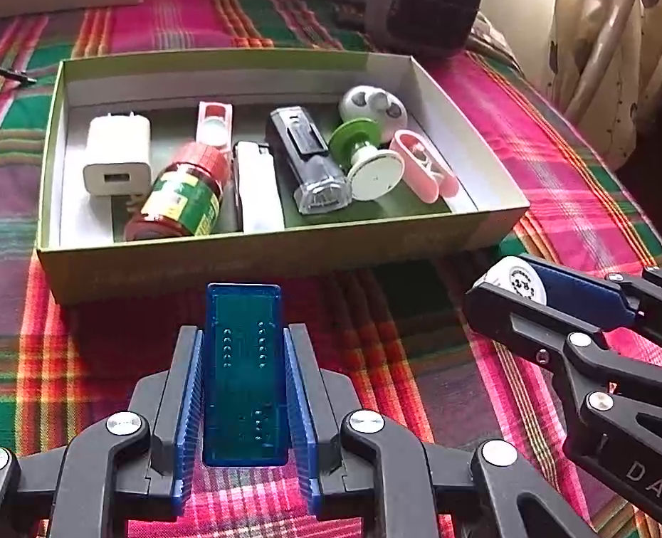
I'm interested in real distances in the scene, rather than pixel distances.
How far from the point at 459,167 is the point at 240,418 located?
0.23 meters

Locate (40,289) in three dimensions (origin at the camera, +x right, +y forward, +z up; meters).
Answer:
(-0.120, 0.154, -0.011)

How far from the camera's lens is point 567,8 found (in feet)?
1.56

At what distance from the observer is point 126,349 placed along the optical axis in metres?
0.15

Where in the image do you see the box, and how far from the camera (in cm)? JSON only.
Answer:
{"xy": [281, 250], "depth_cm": 17.3}

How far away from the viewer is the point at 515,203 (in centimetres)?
23.8

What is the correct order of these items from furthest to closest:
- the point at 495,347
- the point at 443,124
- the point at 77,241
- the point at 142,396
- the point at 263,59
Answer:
the point at 443,124, the point at 263,59, the point at 495,347, the point at 77,241, the point at 142,396

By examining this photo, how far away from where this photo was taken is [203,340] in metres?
0.11

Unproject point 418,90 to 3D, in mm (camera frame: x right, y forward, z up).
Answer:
(67, 295, 126)

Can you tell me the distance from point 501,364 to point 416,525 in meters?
0.16

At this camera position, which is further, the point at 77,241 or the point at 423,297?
the point at 423,297

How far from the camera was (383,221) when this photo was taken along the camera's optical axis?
184mm

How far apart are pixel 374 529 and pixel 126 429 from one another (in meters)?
0.05

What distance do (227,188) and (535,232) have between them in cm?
20.0

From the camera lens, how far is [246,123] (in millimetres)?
252

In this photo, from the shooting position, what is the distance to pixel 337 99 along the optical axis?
290 mm

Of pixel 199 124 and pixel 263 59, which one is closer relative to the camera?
pixel 199 124

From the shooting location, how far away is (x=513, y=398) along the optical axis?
0.637 feet
